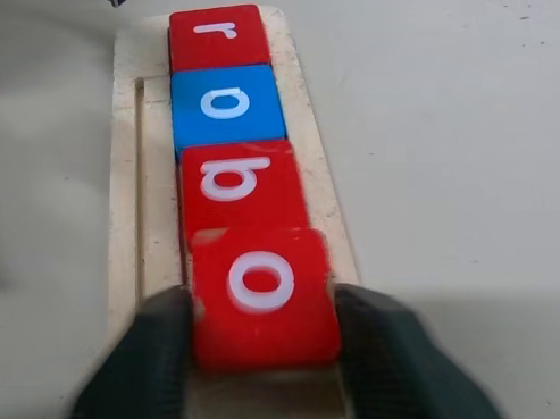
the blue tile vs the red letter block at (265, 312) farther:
blue tile
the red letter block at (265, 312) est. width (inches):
1
